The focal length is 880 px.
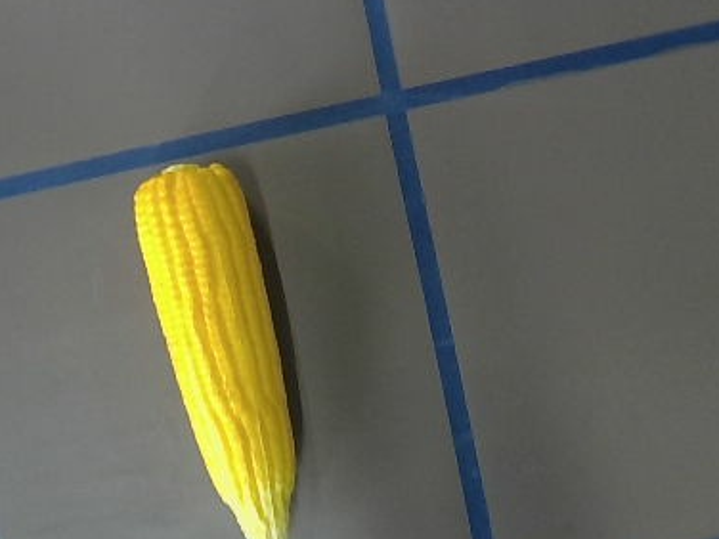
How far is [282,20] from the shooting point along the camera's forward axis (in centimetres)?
43.7

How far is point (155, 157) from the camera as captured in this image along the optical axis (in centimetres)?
43.5

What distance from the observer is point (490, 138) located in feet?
1.442

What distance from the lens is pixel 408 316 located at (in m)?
0.436

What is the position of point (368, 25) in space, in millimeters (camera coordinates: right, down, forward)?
(3, -117, 439)

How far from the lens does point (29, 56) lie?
1.421 ft

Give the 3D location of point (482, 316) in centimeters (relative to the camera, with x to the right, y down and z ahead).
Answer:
(6.0, 2.3, 43.7)

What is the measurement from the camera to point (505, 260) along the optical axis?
17.24 inches

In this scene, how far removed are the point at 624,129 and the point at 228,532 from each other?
0.275m

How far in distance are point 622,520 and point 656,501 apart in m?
0.019

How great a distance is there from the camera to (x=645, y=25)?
44.3 cm

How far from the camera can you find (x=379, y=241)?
43.7 centimetres

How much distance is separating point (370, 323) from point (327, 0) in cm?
15.7

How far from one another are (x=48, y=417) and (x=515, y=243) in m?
0.246

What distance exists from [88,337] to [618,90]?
0.283m

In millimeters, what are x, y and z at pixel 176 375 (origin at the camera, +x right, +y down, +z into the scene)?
(-84, 49, 402)

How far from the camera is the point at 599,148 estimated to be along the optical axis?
44.1 cm

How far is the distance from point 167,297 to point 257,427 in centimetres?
7.2
